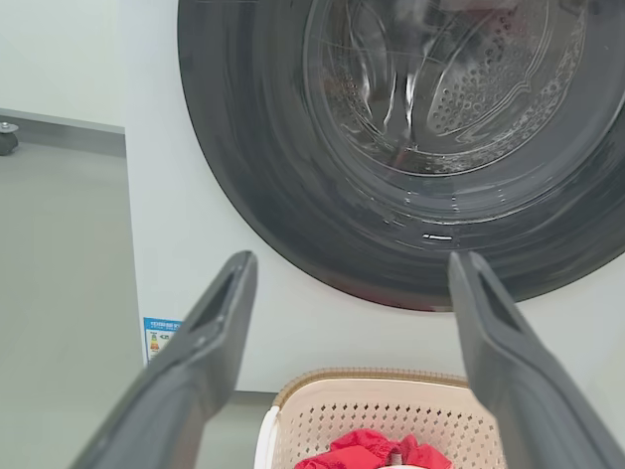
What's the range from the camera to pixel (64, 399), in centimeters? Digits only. 67.0
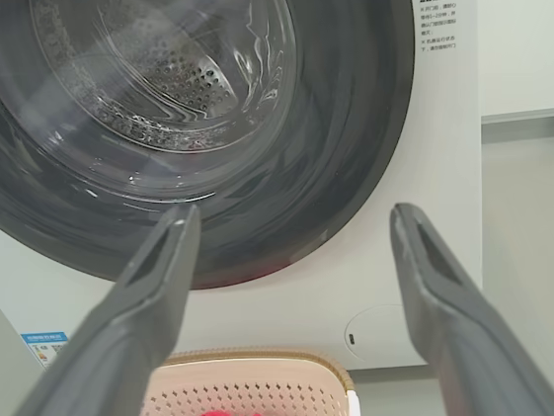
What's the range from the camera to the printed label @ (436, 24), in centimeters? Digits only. 41.0
